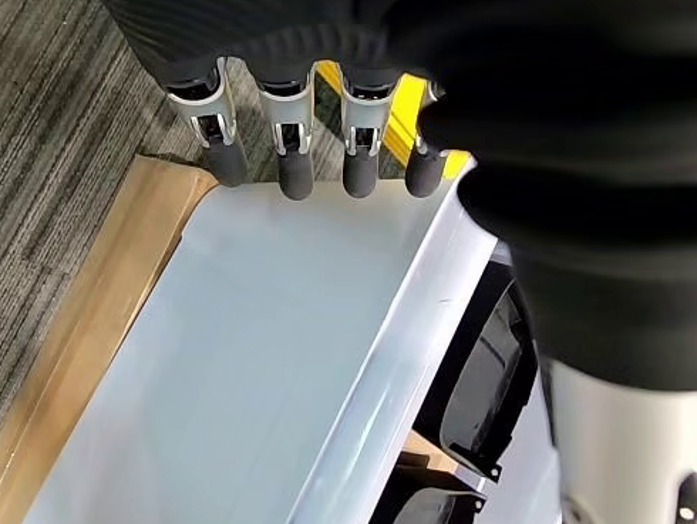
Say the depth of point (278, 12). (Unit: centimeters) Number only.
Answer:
7.1
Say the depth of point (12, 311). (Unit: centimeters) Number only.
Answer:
48.7
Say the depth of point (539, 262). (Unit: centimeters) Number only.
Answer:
6.5
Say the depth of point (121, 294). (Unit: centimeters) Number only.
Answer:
42.5
